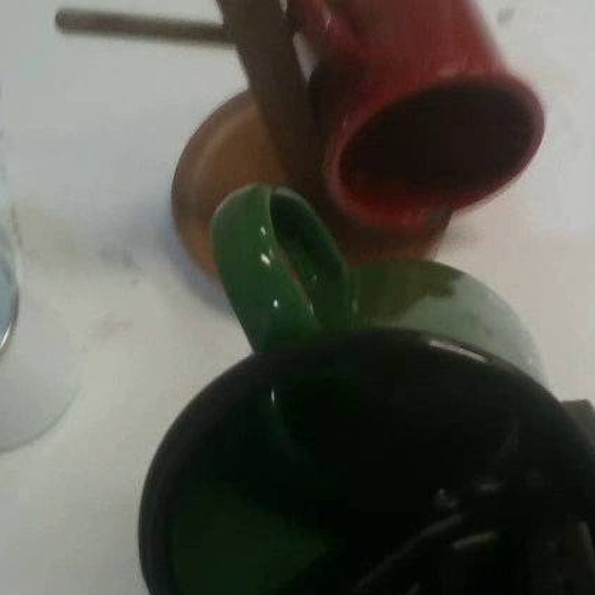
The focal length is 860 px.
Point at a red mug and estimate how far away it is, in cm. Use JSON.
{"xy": [429, 125], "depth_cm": 42.6}
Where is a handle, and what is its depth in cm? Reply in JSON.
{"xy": [328, 33], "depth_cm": 32.9}
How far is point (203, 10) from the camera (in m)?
0.53
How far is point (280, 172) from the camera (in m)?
0.46
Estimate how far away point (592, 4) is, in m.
0.51
